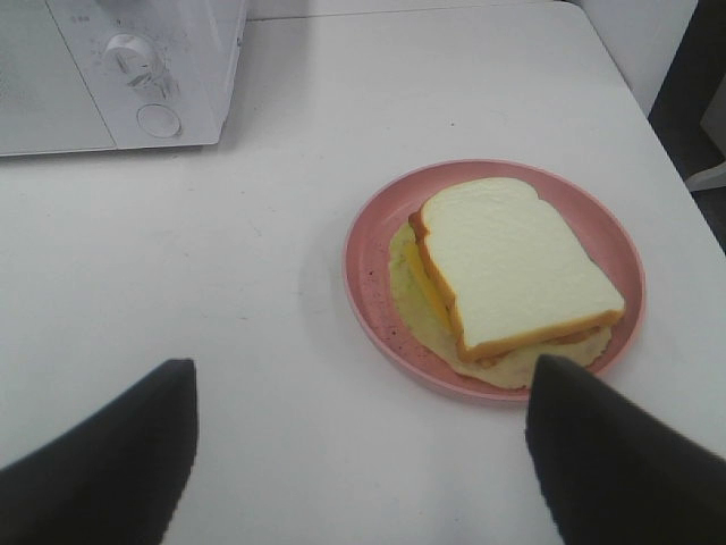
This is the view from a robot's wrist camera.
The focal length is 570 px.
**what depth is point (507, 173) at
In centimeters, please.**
approximately 45.7cm

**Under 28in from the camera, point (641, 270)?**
yes

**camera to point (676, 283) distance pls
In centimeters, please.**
approximately 42.5cm

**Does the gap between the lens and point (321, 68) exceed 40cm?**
yes

